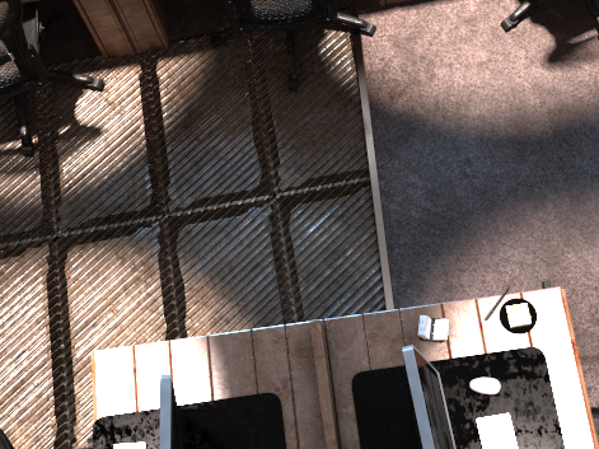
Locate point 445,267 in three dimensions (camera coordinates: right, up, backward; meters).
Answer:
(0.63, -0.19, -4.91)

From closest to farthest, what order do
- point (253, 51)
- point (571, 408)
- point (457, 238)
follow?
point (571, 408) → point (457, 238) → point (253, 51)

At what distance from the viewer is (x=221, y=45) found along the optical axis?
541 centimetres

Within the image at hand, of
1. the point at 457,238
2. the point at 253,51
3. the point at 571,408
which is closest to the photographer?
the point at 571,408

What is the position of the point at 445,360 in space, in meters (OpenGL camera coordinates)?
(0.52, -0.48, -4.02)

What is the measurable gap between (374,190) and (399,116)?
39 centimetres

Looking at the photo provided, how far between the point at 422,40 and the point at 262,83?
0.79 meters

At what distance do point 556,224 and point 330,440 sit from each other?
5.33 feet

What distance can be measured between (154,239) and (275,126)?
0.77 m

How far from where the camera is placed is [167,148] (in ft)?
17.3

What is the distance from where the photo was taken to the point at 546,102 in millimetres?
5130

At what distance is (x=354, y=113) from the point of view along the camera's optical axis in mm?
5223

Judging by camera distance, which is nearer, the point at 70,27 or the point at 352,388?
the point at 352,388

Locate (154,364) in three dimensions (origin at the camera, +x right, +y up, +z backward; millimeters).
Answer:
(-529, -509, -4138)

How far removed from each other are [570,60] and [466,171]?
2.41 ft

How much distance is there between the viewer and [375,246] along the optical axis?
499 centimetres

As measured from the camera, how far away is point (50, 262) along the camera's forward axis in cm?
513

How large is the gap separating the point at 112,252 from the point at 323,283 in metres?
0.97

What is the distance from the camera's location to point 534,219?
495cm

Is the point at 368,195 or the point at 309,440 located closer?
the point at 309,440

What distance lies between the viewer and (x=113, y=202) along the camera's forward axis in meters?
5.20

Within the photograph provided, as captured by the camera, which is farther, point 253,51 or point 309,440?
point 253,51

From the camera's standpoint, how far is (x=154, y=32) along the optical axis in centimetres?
532
